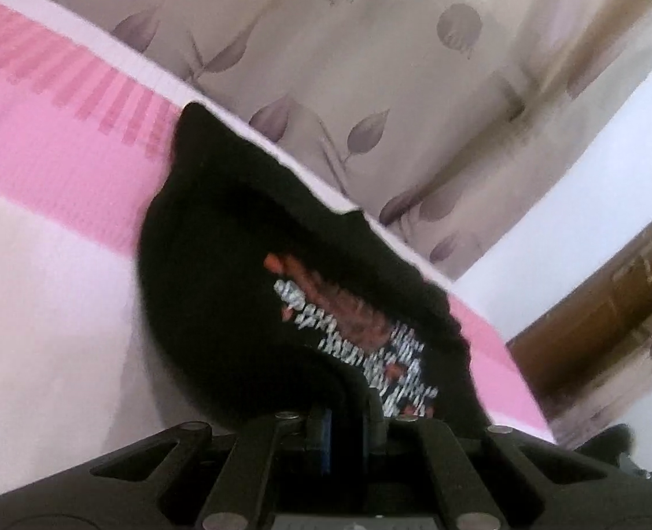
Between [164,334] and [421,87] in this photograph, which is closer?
[164,334]

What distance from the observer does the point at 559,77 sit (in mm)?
611

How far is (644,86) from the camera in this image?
2.232ft

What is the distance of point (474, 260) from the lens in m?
0.909

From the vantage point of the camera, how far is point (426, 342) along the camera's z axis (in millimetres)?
515

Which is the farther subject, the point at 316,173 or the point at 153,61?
the point at 316,173

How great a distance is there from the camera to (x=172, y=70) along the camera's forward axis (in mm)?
540

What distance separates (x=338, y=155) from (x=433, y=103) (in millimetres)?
178

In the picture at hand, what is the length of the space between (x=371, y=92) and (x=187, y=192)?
1.285 ft

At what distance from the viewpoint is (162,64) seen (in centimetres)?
53.1

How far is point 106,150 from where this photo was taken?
31.8 cm

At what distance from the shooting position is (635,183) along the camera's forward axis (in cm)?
86.4

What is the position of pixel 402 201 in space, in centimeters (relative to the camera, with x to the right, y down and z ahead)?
(13.7, -11.6, 76.5)

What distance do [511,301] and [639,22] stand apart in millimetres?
759

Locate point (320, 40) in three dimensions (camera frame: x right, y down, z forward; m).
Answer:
(-0.013, -0.319, 0.552)

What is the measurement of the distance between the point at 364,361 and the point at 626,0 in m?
0.754

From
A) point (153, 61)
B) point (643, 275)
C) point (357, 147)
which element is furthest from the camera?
point (643, 275)

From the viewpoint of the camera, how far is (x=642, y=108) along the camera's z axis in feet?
2.359

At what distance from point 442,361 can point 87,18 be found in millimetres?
664

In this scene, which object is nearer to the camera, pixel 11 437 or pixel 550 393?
pixel 11 437

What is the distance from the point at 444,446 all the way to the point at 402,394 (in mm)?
311

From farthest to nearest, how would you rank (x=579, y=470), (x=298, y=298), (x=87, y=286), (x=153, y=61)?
(x=153, y=61) > (x=298, y=298) > (x=87, y=286) > (x=579, y=470)

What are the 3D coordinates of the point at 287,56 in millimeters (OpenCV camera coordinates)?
(-59, -295, 560)
